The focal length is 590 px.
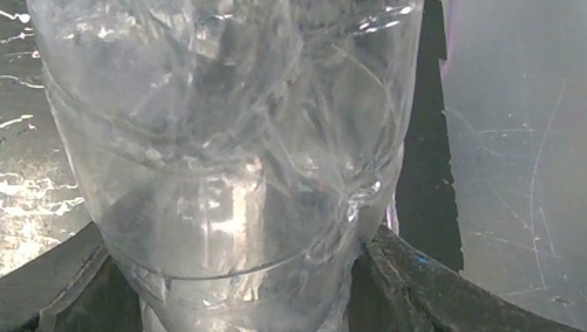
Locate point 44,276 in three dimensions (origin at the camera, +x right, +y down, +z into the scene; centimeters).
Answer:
(-3.9, 1.7, 9.0)

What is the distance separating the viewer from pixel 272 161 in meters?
0.084

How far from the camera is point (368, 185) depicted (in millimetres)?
99

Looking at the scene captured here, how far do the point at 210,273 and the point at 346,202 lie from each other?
0.080 ft

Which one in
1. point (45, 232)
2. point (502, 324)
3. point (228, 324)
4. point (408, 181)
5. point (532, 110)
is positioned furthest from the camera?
point (532, 110)

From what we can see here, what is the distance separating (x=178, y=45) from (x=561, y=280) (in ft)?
1.459

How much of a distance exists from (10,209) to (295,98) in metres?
0.329

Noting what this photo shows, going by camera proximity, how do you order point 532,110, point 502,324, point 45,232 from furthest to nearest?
point 532,110 → point 45,232 → point 502,324

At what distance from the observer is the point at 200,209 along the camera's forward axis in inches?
3.26

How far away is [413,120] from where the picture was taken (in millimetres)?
470

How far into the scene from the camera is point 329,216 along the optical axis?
0.311 feet

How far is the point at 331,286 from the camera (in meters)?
0.104

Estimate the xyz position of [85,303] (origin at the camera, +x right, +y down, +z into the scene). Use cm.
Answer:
(-3.0, 2.0, 8.4)

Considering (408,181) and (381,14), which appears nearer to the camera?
(381,14)

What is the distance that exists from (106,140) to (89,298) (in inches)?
0.95

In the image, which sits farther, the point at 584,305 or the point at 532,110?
the point at 532,110

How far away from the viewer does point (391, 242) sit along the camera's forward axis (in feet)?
0.361

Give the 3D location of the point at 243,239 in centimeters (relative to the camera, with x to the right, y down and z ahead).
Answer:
(-0.7, 1.1, 8.7)

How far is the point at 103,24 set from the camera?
0.073 meters

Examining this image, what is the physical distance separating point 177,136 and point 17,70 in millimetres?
367

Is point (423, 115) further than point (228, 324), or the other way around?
point (423, 115)

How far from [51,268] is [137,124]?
0.108 ft

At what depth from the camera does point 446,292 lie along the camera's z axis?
8.8cm
